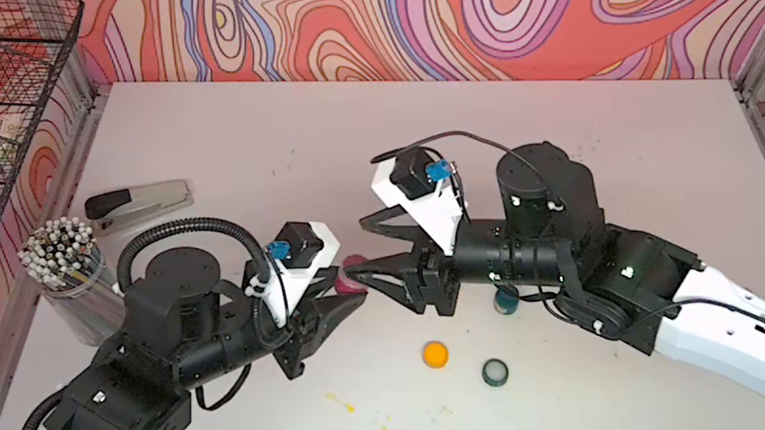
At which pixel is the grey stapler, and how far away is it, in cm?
(156, 195), 105.8 cm
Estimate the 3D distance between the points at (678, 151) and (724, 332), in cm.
71.4
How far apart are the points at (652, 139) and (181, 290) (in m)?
0.88
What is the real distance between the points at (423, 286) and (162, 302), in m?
0.21
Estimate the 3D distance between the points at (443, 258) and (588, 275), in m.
0.12
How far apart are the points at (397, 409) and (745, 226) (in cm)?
59.6
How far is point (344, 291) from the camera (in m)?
0.67
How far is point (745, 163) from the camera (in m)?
1.13
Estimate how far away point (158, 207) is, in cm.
105.7
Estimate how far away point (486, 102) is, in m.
1.25
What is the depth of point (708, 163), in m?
1.13
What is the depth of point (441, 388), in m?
0.91
